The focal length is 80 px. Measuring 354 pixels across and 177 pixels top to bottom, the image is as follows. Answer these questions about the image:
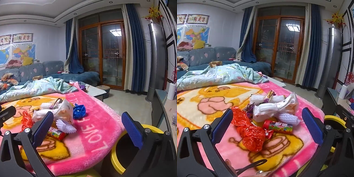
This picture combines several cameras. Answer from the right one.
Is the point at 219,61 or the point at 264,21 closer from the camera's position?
the point at 219,61

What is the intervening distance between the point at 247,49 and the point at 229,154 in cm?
282.9

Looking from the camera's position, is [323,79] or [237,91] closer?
[237,91]

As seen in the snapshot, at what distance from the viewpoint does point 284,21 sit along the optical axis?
79.23 inches

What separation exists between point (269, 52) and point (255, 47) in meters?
0.57

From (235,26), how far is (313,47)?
3.09 m

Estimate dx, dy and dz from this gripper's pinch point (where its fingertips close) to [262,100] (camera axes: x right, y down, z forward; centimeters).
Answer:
(-1.3, 1.2, 18.7)

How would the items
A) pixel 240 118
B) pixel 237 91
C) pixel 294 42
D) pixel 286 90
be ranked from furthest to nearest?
pixel 294 42 → pixel 286 90 → pixel 237 91 → pixel 240 118

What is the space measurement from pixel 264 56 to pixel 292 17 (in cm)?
168.4

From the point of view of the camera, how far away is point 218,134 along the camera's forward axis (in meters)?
0.06

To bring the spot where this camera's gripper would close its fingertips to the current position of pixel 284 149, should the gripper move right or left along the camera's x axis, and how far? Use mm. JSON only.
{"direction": "right", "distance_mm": 51}

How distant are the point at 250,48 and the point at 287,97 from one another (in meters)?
2.72

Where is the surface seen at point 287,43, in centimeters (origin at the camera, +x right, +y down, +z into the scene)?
(67.9, -141.0, 229.5)

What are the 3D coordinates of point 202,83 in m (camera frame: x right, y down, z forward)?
(-0.411, -0.027, 0.435)

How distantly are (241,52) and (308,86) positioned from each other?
2.24m

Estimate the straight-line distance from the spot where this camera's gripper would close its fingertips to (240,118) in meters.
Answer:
0.13

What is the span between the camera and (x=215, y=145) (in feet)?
0.51

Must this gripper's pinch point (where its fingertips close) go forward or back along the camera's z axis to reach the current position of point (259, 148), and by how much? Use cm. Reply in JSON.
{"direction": "forward", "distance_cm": 2.9}

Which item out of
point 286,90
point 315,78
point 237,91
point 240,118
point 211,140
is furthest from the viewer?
point 315,78

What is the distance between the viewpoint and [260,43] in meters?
2.63

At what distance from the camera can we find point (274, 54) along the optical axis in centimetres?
250.3

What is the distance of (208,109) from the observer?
282 mm

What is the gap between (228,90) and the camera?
46.4 cm

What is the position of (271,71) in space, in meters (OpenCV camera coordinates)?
(0.204, -0.573, 2.726)

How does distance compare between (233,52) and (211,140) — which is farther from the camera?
(233,52)

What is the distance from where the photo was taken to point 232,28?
2.63 meters

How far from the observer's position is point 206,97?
35.2cm
